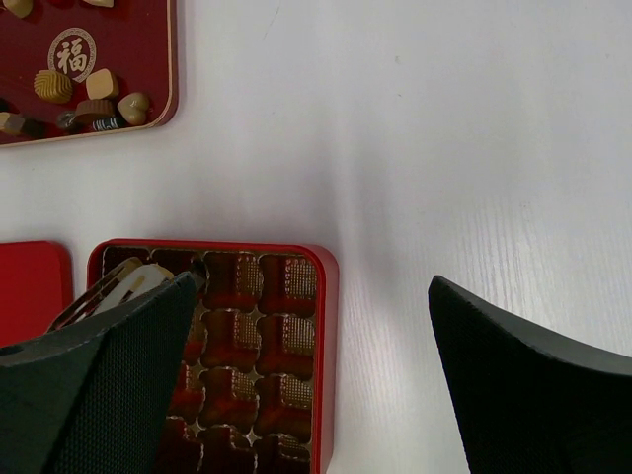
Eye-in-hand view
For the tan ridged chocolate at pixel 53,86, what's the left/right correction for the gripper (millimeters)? left 238 mm
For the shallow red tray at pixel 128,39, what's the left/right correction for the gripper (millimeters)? left 171 mm
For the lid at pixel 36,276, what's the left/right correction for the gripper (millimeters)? left 263 mm
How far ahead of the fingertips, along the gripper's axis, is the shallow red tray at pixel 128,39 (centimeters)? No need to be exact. 28 cm
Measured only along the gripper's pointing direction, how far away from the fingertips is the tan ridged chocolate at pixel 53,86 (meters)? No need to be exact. 0.24 m
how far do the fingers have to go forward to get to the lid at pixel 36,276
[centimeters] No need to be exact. 12 cm
